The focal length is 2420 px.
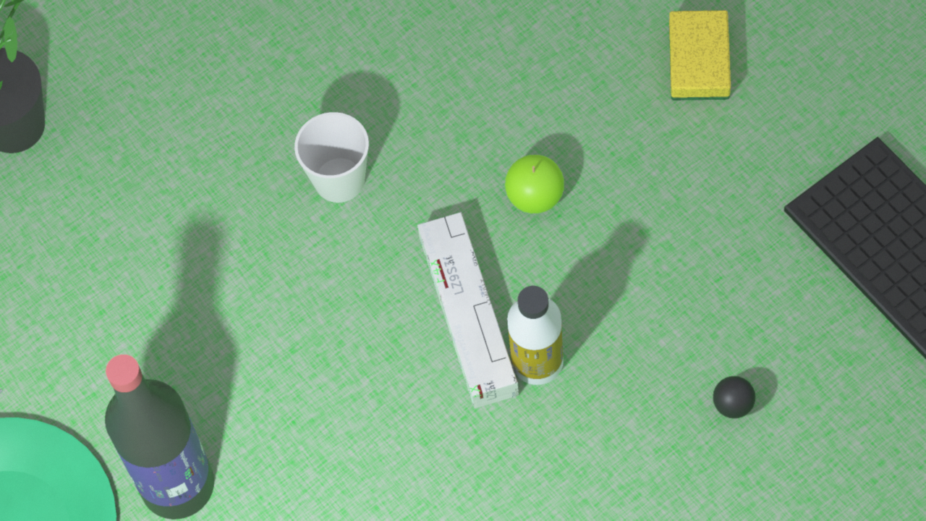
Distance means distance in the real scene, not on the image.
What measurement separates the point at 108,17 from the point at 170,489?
1.981 ft

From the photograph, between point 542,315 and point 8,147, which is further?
point 8,147

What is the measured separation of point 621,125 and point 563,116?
62 mm

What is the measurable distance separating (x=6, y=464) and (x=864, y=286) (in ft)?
2.937

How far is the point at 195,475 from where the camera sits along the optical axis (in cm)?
236.4

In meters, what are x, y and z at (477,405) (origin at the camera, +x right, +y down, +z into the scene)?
(0.014, 0.147, 2.455)

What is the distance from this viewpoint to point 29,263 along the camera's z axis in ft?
8.399

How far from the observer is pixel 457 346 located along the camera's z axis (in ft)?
8.045

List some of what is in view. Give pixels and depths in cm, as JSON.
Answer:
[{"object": "bottle", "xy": [535, 336], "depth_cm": 236.5}]

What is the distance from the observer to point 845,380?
245.1 centimetres

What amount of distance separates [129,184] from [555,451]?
55.1cm

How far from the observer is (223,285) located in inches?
99.83

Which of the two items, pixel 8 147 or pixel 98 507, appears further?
pixel 8 147

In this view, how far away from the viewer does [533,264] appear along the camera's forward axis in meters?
2.526

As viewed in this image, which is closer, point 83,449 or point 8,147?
point 83,449

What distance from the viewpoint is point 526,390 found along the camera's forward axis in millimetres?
2466

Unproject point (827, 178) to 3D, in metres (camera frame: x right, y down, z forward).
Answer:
(0.382, -0.086, 2.533)

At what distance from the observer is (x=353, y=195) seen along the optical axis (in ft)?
8.412
